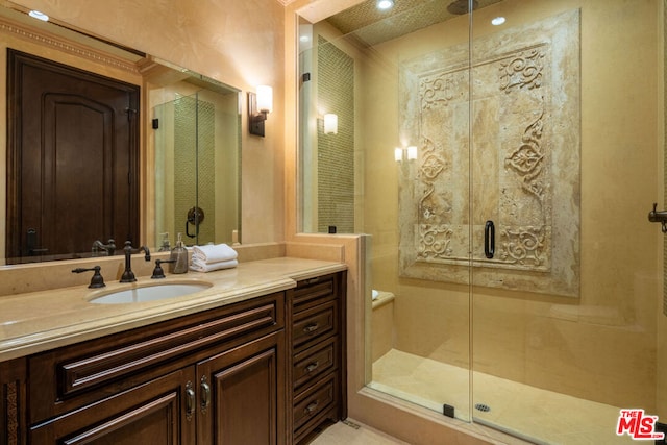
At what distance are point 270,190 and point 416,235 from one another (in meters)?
1.31

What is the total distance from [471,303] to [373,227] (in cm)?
97

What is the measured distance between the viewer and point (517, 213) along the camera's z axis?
8.13 feet

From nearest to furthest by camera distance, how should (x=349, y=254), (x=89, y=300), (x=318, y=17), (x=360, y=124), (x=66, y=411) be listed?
(x=66, y=411)
(x=89, y=300)
(x=349, y=254)
(x=318, y=17)
(x=360, y=124)

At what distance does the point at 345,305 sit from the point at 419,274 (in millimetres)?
1028

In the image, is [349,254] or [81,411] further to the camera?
[349,254]

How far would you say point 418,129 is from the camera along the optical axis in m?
2.82

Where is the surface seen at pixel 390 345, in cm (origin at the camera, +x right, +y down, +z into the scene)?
(46, 99, 265)

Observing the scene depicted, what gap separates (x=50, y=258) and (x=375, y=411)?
1.76 meters

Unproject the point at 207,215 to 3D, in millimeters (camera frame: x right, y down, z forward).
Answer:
(-724, -42, 1897)

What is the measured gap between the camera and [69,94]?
53.3 inches

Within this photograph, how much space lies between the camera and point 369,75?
9.57 ft

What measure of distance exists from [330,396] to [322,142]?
1775mm

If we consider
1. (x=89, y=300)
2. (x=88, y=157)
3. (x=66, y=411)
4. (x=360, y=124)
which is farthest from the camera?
(x=360, y=124)

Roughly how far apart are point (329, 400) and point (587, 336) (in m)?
1.78

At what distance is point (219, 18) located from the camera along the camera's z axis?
193 cm

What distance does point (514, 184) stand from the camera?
2477 mm

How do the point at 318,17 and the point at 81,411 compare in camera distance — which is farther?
the point at 318,17

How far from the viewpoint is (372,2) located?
245 cm

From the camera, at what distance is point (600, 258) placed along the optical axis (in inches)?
85.8

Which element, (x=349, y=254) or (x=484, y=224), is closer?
(x=349, y=254)

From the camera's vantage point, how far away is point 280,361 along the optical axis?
144 cm

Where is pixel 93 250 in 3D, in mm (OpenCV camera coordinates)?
(-1043, 122, 1429)
